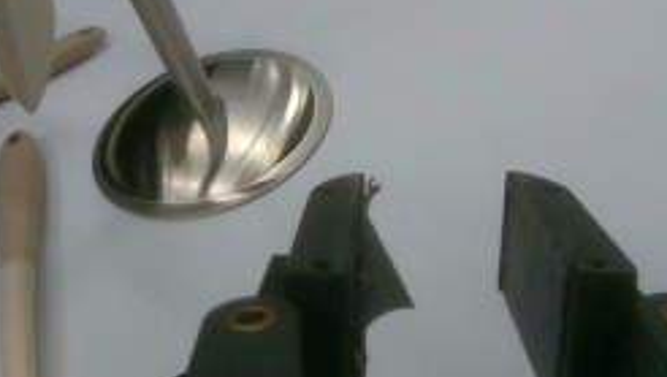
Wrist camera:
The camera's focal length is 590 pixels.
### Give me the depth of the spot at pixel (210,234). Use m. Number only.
0.314

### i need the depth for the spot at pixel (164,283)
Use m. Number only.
0.299

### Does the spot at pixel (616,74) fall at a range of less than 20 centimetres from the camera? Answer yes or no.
No

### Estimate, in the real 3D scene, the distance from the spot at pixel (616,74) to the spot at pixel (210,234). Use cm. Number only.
25.0

